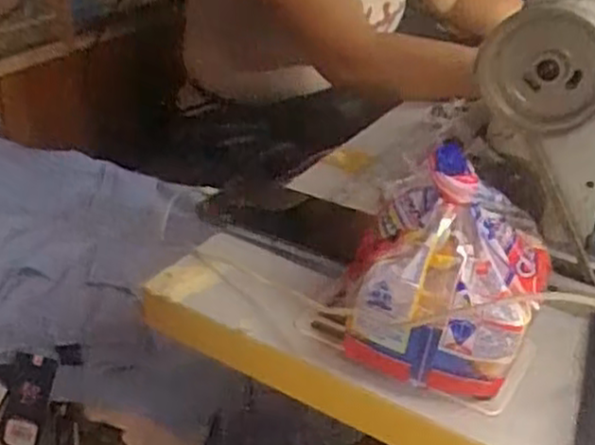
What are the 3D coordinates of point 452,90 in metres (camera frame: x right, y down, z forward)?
(0.176, -0.150, 0.835)

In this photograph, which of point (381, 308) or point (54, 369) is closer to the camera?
point (381, 308)

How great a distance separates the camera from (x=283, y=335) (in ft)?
1.645

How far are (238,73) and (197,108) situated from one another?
0.088m

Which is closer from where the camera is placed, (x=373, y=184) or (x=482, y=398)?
(x=482, y=398)

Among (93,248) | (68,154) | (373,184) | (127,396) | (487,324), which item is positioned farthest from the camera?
(68,154)

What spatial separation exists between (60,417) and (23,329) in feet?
0.360

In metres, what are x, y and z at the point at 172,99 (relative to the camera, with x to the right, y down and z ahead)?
(-0.182, -0.179, 1.068)

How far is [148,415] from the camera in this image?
81.3cm

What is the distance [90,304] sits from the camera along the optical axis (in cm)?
83.6

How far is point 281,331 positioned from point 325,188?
0.670ft

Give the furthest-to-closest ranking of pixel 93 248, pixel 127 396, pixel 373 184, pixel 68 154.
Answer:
pixel 68 154
pixel 93 248
pixel 127 396
pixel 373 184

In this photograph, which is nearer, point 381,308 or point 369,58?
point 381,308

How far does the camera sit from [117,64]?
1069mm

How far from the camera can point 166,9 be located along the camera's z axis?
117.1 centimetres

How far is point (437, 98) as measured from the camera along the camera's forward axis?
0.844 metres

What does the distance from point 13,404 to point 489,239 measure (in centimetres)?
61.0

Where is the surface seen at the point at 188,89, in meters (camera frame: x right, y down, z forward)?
(-0.155, -0.191, 1.046)

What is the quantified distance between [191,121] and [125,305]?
346 millimetres

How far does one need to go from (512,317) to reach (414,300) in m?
0.057

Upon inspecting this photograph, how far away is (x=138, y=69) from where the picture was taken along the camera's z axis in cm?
106.6

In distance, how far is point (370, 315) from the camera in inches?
18.11

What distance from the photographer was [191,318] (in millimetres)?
518
